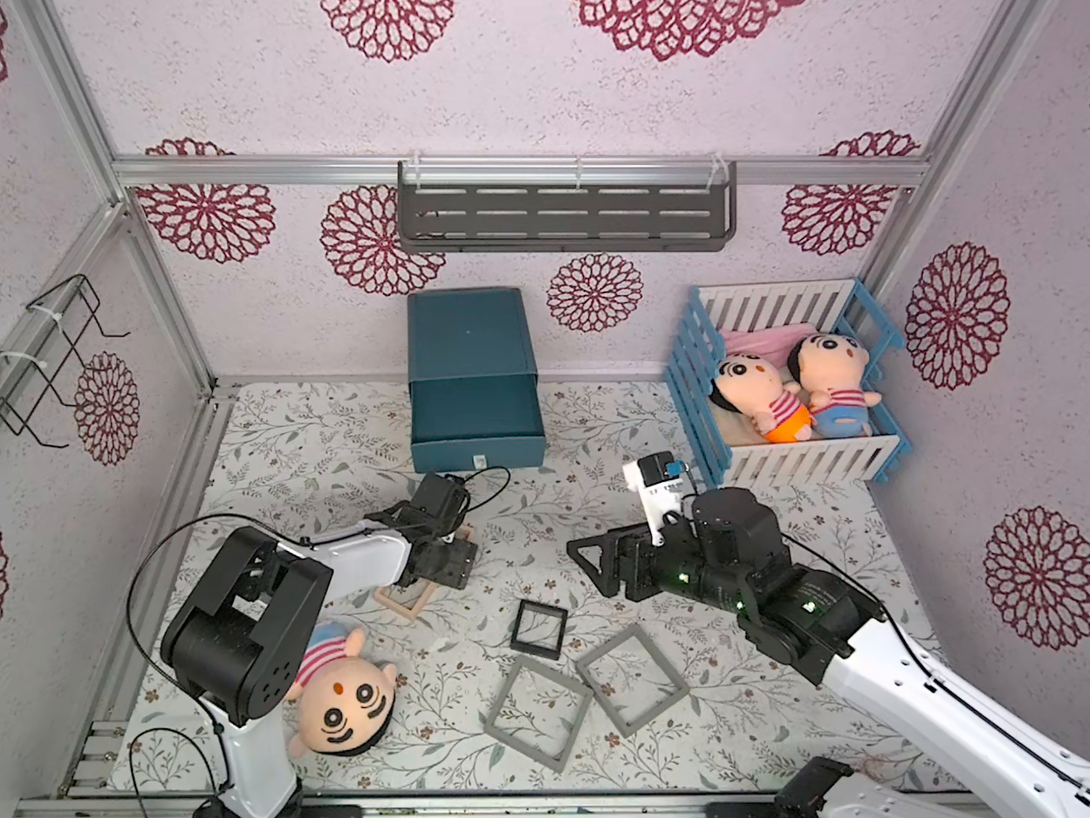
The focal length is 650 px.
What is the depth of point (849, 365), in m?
1.041
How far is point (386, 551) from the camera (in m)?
0.686
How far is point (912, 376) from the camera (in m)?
1.032
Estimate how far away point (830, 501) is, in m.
1.071
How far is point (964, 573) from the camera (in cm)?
91.9
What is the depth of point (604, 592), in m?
0.665
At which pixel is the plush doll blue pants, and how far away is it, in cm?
(831, 366), 104.5 cm
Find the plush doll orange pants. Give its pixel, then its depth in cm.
(749, 386), 104.9 cm
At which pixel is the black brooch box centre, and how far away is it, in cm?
(538, 628), 93.0 cm
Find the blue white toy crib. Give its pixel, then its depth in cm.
(770, 381), 103.8 cm
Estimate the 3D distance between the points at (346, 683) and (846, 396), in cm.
86.9
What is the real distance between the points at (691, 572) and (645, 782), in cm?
33.8
